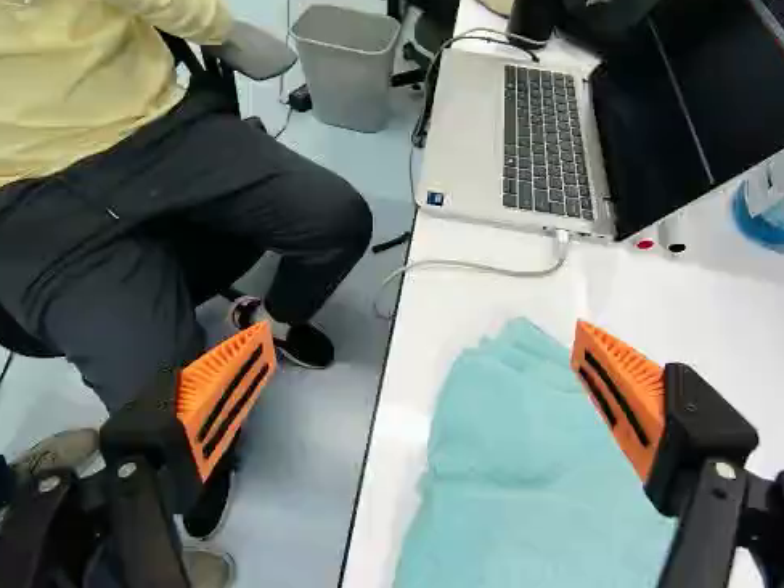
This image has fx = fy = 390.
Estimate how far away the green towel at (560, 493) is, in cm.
27.3
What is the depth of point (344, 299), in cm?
118.7
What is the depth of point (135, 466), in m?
0.101
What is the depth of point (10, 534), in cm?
8.6
